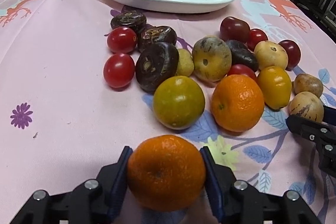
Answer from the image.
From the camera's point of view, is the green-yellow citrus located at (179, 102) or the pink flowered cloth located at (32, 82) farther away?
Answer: the pink flowered cloth
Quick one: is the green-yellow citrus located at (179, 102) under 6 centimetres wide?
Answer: yes
